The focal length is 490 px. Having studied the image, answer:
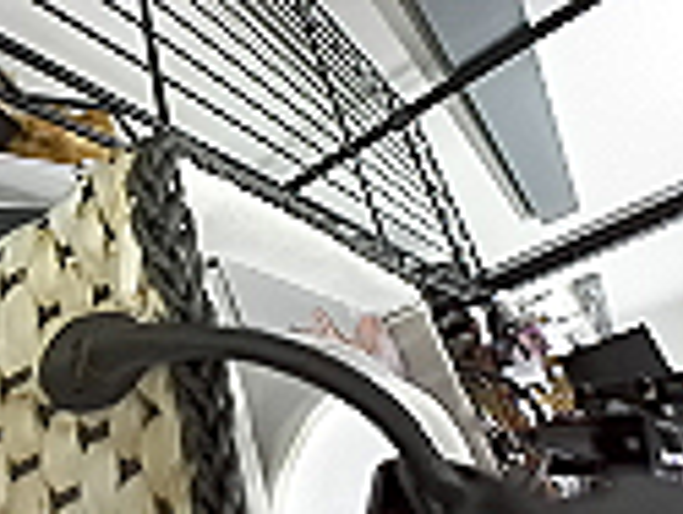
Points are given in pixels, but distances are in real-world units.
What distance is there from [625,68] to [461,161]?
34.7cm

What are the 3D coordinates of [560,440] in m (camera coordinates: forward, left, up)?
(0.420, -0.188, -0.158)

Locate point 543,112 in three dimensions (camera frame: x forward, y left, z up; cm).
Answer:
(95.6, -38.7, 27.7)

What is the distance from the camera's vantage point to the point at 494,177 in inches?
47.89

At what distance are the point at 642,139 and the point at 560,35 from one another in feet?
1.857

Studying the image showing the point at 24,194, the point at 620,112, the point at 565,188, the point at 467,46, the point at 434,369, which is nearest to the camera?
the point at 24,194

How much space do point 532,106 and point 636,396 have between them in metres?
0.631

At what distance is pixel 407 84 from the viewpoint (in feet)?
2.771

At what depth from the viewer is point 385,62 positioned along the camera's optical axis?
787 mm

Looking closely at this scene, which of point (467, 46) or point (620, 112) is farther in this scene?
point (620, 112)

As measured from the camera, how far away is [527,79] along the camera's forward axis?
848 mm

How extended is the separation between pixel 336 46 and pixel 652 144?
998 millimetres

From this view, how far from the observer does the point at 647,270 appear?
105.17 inches

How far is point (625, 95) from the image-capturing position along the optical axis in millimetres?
1031

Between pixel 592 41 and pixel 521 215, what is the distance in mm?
658

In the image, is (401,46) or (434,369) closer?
(434,369)

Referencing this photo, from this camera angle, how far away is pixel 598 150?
1210mm

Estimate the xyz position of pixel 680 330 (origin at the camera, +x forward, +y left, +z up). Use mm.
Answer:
(3850, -2632, -576)

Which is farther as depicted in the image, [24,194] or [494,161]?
[494,161]

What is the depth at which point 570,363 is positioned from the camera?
2.059 meters

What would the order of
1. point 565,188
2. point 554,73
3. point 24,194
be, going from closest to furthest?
point 24,194 < point 554,73 < point 565,188

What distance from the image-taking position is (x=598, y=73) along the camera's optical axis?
0.932 meters

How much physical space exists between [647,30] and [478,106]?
1.040 ft
